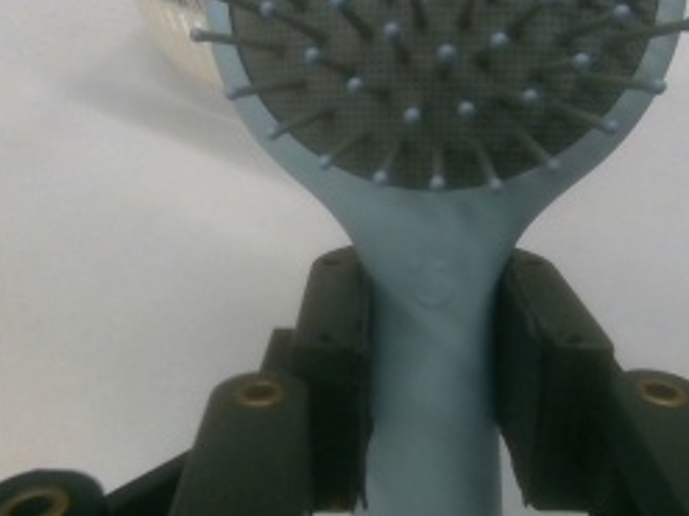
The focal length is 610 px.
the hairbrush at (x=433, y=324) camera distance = 89 millimetres
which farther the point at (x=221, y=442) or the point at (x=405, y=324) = The point at (x=405, y=324)
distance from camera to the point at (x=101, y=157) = 268 millimetres
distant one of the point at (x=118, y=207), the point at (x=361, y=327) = The point at (x=118, y=207)
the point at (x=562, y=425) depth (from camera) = 74 millimetres
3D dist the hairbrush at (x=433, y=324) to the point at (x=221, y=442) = 37 millimetres
